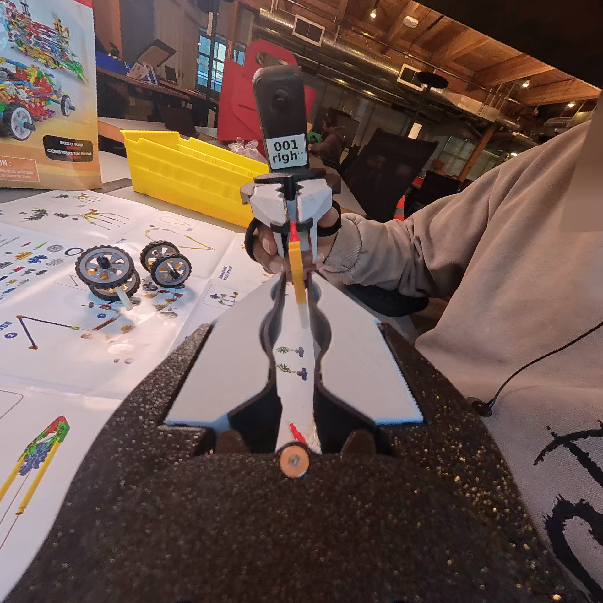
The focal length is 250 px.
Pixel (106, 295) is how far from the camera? 25.9 cm
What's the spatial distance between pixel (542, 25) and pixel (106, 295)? 490.1 cm
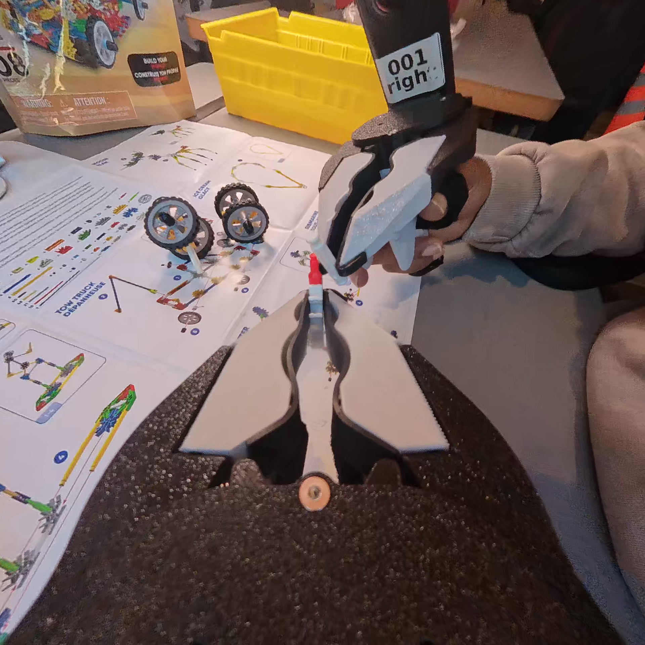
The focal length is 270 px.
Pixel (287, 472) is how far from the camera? 16.8 cm
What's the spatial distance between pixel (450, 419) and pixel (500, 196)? 25.2 cm
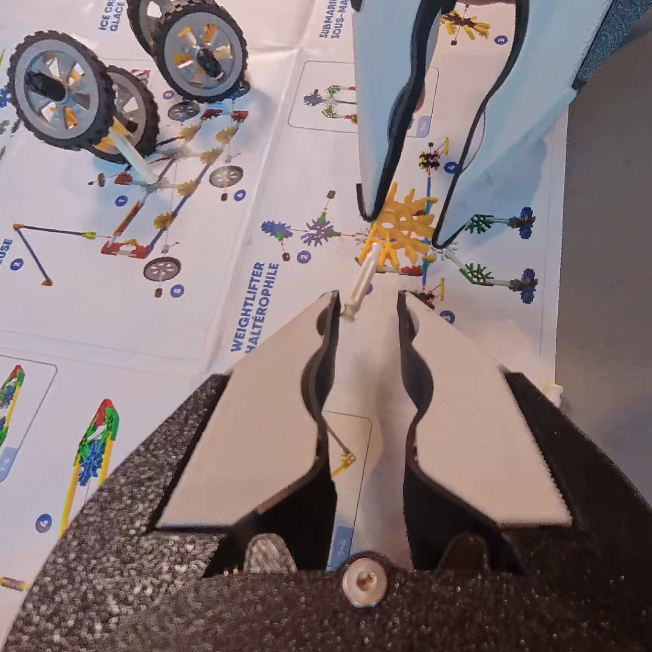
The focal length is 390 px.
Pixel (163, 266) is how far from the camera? 20.0 cm
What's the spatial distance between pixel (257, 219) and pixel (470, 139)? 10.8 cm
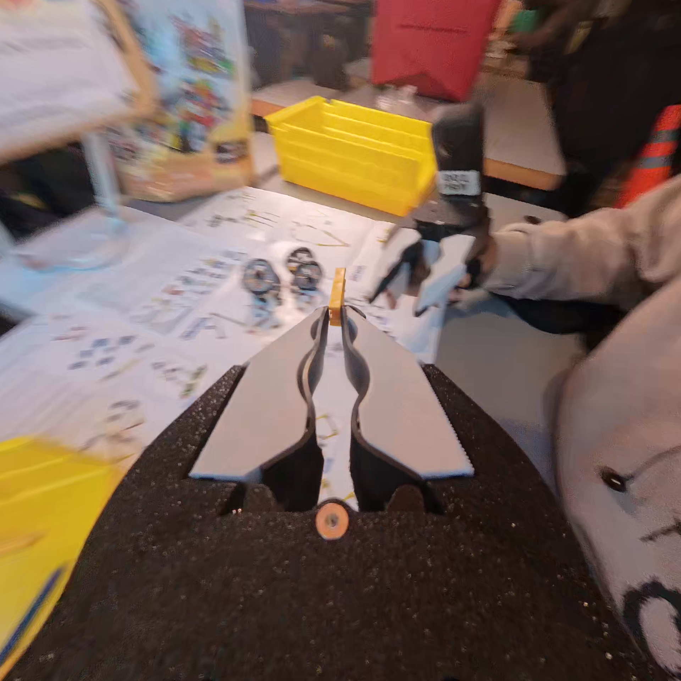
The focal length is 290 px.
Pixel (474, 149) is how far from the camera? 25.4 cm
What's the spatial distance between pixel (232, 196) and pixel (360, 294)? 33.2 cm
